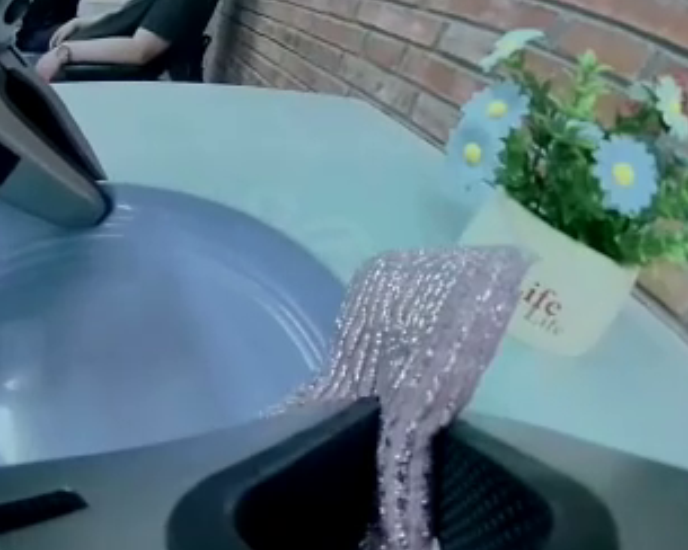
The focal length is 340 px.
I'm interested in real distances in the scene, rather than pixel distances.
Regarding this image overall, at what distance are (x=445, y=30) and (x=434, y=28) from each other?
0.078 ft

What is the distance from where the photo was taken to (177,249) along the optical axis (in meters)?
0.180

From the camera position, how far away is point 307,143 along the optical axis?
1.190 ft

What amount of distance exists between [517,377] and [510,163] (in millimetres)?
125

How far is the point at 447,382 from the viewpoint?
90 millimetres

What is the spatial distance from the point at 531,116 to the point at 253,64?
1.124 metres

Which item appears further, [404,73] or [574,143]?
[404,73]

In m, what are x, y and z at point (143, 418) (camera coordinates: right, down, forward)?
(-0.079, 0.056, 0.124)

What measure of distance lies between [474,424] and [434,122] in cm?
48.3

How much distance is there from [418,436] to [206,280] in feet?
0.430

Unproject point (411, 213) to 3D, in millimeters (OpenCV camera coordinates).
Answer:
(61, -56, 300)

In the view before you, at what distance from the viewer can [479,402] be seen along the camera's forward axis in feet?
0.542

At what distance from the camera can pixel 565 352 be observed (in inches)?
7.53

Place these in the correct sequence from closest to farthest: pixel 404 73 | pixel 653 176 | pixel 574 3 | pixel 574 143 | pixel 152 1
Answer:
1. pixel 653 176
2. pixel 574 143
3. pixel 574 3
4. pixel 404 73
5. pixel 152 1

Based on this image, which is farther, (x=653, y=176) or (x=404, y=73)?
(x=404, y=73)

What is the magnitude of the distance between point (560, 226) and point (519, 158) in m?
0.045

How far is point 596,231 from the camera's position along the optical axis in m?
0.156

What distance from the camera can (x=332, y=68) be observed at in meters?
0.656

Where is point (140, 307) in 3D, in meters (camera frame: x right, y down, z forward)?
(-0.098, 0.017, 0.157)

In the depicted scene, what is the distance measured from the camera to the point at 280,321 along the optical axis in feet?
0.546

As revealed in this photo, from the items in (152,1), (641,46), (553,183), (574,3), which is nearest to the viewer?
(553,183)

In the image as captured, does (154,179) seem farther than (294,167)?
No

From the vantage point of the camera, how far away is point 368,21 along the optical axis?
0.538 meters
